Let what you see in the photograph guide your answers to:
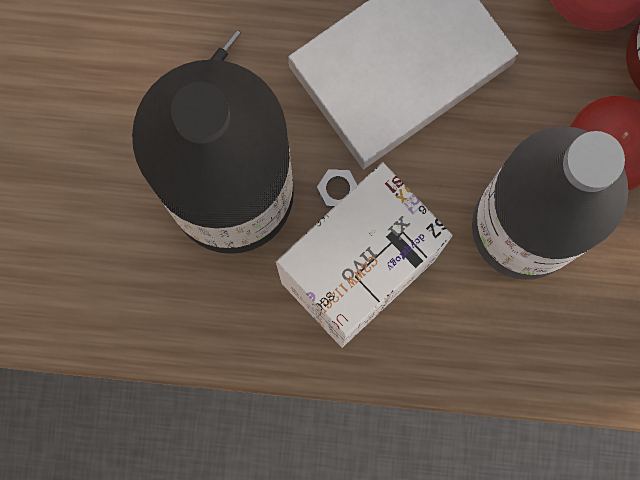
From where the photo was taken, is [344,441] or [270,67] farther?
[344,441]

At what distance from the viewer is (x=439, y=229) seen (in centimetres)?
100.5

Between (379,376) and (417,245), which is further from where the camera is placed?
(379,376)

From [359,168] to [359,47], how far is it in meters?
0.087

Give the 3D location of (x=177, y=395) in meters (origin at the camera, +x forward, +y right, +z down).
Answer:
(1.913, -0.164, 0.179)

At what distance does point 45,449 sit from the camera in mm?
1906

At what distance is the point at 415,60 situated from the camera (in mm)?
1148

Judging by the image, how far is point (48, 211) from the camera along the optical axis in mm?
1173

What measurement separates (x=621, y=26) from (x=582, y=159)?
12.15 inches

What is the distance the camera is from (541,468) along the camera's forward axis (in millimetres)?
1904

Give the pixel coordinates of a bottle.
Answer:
[216, 154]

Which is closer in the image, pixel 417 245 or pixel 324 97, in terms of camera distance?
pixel 417 245

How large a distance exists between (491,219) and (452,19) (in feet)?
0.567

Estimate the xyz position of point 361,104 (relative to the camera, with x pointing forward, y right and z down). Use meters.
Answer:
(1.145, 0.029, -0.093)

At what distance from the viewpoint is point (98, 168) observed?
3.859ft

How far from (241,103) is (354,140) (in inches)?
9.71

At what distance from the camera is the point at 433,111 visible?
1.144 metres

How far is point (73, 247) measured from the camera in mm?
1170
